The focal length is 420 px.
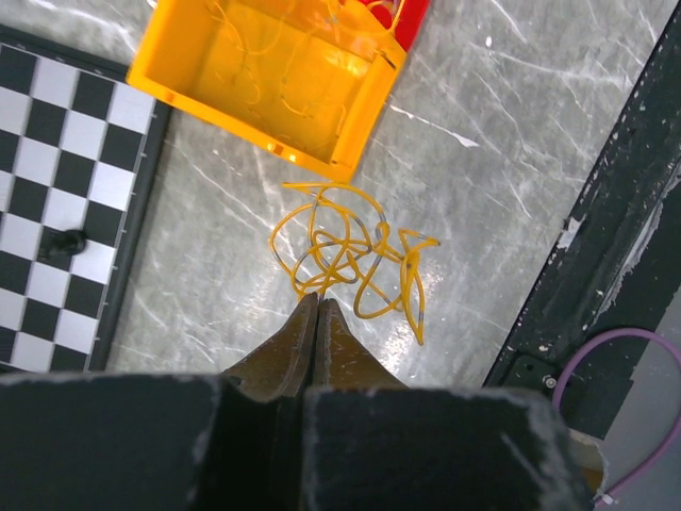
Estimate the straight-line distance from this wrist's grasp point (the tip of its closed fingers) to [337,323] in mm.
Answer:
34

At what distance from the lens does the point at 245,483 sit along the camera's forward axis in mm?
49

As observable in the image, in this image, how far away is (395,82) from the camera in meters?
0.371

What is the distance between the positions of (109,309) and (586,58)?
19.21 inches

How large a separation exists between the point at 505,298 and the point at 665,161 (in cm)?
18.6

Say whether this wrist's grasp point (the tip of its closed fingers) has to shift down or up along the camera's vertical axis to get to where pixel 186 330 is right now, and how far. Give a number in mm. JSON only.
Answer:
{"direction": "down", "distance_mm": 53}

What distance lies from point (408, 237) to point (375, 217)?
0.118 feet

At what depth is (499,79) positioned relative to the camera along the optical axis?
368mm

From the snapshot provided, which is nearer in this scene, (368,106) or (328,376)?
(328,376)

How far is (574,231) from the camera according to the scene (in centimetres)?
37.9

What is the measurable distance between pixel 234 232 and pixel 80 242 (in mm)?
136

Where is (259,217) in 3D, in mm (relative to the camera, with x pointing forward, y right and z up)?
(391, -75, 38)

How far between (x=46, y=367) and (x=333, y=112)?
0.364 metres

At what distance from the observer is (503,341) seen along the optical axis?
0.398 m

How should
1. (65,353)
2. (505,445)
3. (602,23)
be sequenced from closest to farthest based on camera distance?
(505,445)
(602,23)
(65,353)

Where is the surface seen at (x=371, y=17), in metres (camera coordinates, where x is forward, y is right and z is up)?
(0.298, 0.024, 0.173)

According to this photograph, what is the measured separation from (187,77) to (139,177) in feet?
0.319

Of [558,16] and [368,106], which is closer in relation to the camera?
[368,106]

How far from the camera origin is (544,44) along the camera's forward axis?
362mm

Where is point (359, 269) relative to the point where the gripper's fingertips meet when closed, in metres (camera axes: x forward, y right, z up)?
(0.244, 0.025, 0.007)

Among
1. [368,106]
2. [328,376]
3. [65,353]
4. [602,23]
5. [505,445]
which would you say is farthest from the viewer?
[65,353]

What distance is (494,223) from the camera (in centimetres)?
38.4

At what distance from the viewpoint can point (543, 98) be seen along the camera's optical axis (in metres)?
0.368

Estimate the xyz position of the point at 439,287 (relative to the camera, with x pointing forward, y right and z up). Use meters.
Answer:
(0.393, 0.095, -0.028)

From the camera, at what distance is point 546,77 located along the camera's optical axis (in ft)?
1.200

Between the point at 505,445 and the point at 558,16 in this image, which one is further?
the point at 558,16

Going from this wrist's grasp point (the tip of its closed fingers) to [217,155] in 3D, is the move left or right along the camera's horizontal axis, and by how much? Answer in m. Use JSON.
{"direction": "left", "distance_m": 0.107}
